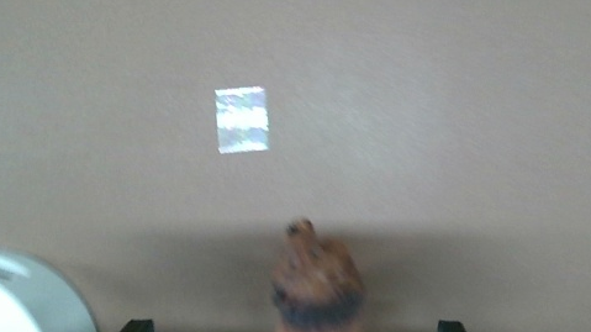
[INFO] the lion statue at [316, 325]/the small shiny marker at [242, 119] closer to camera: lion statue
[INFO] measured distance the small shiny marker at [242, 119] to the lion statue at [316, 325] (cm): 11
